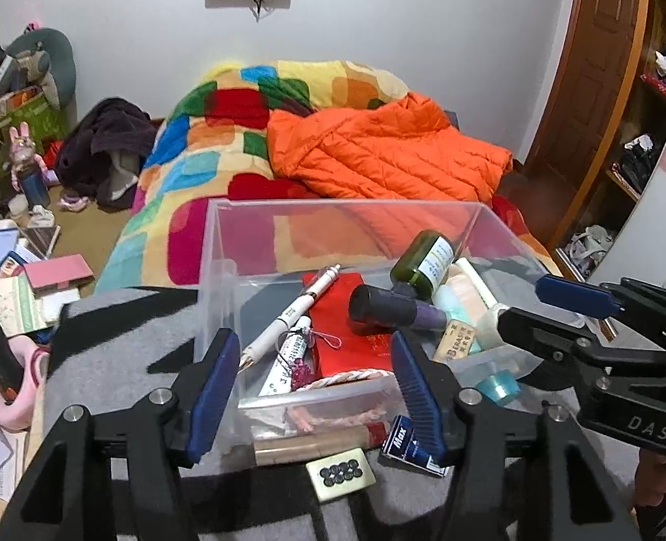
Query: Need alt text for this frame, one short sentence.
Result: Black gripper jaws in front of a clear bin of toiletries and small items, with a colorful blanket and an orange puffy garment behind.
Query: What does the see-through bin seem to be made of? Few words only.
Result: Clear plastic
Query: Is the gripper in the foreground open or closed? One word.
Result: Open
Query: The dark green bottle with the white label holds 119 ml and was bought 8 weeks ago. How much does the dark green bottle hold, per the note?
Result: The dark green bottle holds 119 ml.
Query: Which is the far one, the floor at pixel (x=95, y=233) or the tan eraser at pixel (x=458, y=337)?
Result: floor
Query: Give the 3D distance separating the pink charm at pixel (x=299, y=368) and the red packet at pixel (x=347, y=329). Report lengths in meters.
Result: 0.046
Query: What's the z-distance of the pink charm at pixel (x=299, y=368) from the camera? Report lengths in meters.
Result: 0.196
